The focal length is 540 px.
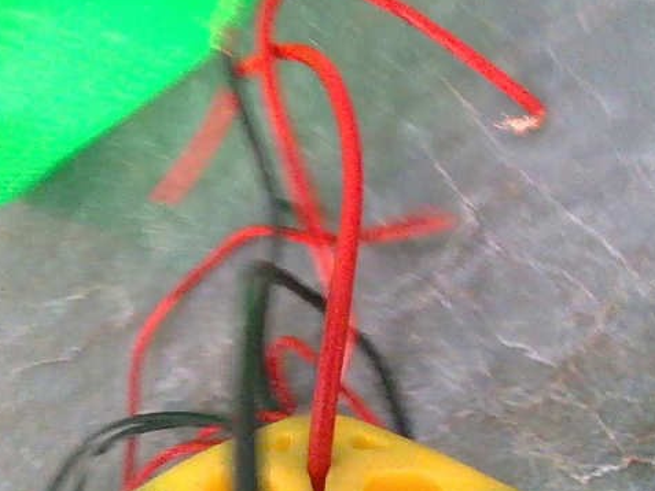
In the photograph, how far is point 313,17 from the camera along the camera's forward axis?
163 millimetres

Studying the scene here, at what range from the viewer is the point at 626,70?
0.376 ft

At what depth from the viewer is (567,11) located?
122mm

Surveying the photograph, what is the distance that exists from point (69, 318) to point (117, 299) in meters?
0.035

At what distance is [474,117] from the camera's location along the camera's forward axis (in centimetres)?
13.3

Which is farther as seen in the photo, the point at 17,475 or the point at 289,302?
the point at 17,475

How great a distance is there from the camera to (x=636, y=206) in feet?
0.368

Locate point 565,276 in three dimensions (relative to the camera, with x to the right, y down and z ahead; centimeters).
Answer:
(5.3, 0.7, 11.9)

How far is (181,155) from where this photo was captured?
19.4 centimetres

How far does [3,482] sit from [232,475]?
250mm

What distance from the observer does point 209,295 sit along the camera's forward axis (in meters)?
0.182

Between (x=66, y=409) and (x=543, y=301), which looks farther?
(x=66, y=409)

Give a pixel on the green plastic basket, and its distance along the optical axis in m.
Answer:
[18, 55], 0.131 m

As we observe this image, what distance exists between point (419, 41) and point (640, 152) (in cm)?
6.2

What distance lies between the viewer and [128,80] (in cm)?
17.5

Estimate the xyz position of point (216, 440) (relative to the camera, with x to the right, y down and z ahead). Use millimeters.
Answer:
(-37, 65, 177)

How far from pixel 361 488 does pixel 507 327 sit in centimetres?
7.1

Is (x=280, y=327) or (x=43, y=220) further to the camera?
(x=43, y=220)
